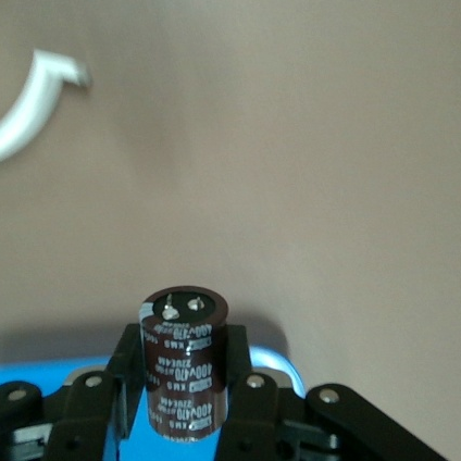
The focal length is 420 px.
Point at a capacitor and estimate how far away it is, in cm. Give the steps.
Location: (184, 371)
Edges: (183, 286), (183, 440)
Size in the image = 440 − 286 = 154 px
Physical size ≈ 5.1 cm
Depth = focal length × physical size / size in the image = 420 × 5.1 / 154 = 13.9 cm
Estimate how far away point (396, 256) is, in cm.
30.8
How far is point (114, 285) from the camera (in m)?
0.310
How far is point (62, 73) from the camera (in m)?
0.262
